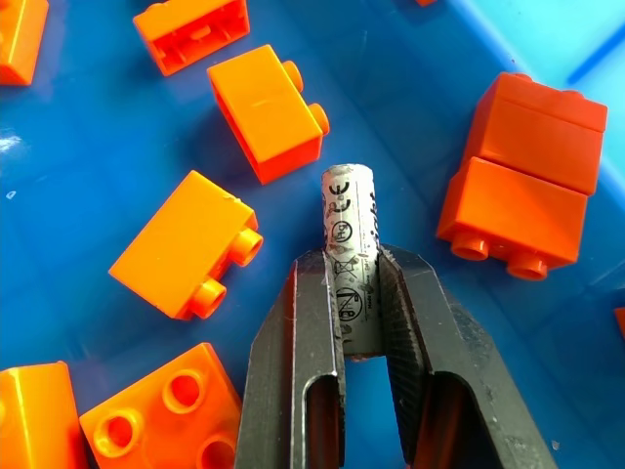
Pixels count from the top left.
Q: Estimate the distance between the camera and the battery at pixel 349,262. (in centimeters)
A: 8.8
Q: Estimate the distance between the camera and pixel 104,42. (in centimeters)
A: 12.2
Q: Estimate the distance between the camera and pixel 157,216. (in centimeters)
A: 8.9
Q: Estimate the distance between the camera and pixel 257,74. (in centimeters)
A: 10.3
Q: Estimate the distance between the camera and pixel 192,114. (in centimeters)
A: 11.6
Q: Estimate the distance between the camera and pixel 597,144. (in centimeters)
A: 9.9
Q: How far away from the viewer does pixel 78,168 sit in centimeters?
A: 11.0
